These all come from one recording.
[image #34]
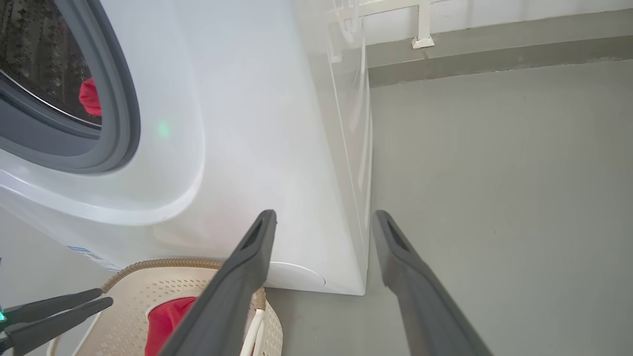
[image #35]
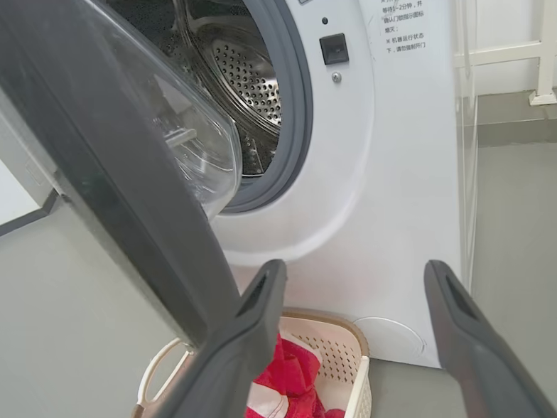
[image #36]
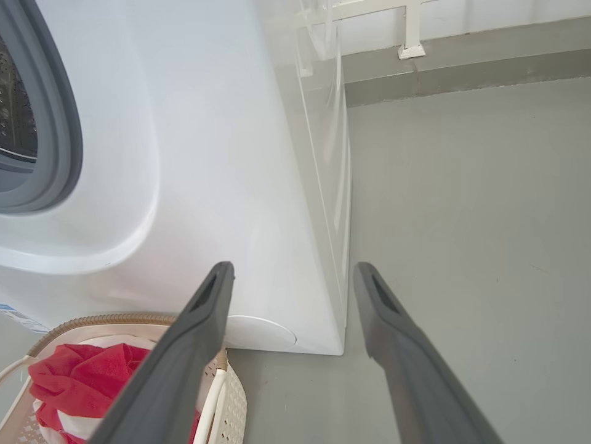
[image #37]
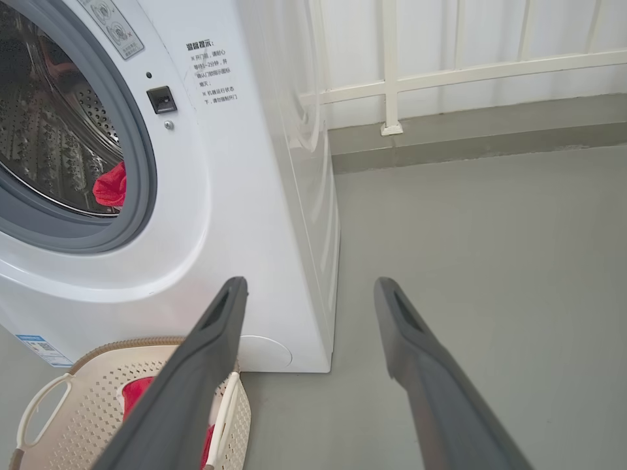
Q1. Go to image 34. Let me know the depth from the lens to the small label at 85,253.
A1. 48.3 cm

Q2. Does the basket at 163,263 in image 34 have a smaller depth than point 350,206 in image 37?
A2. yes

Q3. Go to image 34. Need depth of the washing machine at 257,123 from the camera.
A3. 16.9 cm

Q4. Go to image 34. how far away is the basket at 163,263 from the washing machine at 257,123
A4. 32.8 cm

